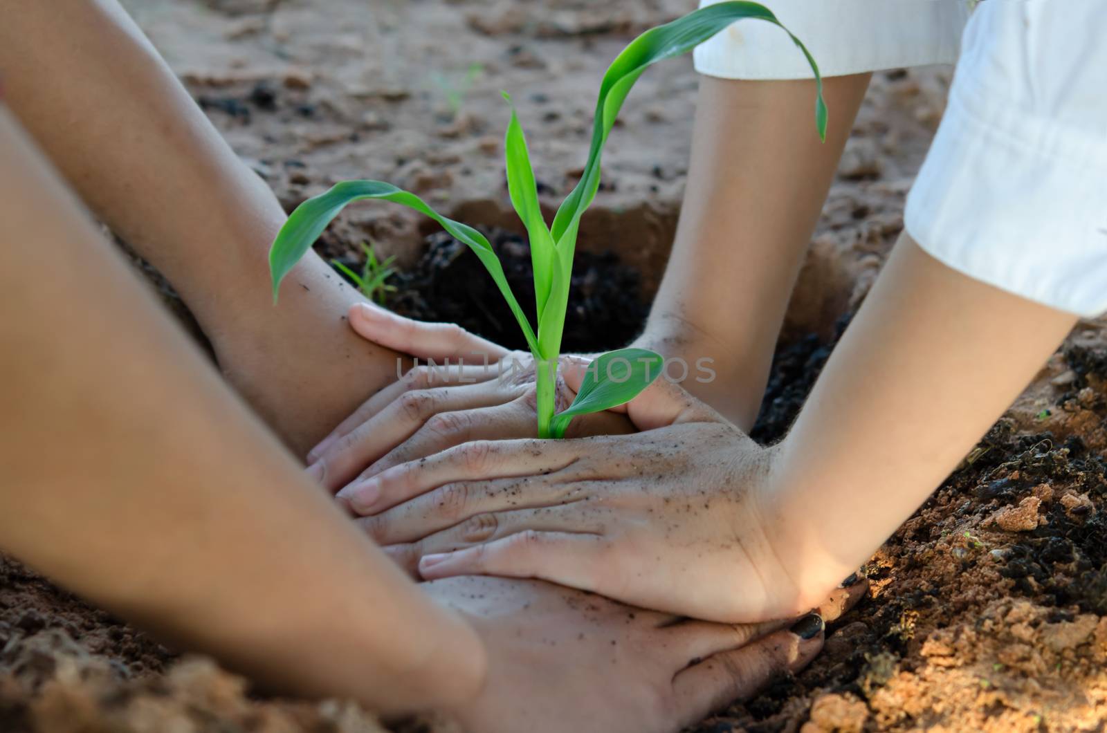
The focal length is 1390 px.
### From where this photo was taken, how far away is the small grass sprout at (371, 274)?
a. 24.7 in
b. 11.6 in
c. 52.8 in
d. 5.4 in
a

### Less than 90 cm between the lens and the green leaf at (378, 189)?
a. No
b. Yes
b

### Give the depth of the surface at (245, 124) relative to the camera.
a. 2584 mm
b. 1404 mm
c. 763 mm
c

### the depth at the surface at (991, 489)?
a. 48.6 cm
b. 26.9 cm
a

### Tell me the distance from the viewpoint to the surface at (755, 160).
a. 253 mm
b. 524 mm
b

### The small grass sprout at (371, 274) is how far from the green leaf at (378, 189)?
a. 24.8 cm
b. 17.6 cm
b

